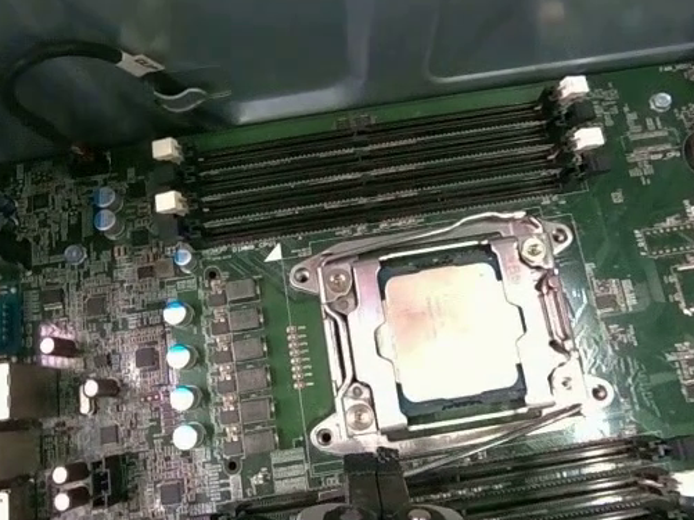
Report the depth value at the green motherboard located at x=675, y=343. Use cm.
19.1 cm.
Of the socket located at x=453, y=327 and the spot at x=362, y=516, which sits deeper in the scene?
The socket located at x=453, y=327.
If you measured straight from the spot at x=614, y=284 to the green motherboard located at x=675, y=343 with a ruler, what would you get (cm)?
2.8 cm.
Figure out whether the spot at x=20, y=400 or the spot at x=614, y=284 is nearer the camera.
The spot at x=20, y=400.
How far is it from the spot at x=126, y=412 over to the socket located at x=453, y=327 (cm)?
11.5 cm.
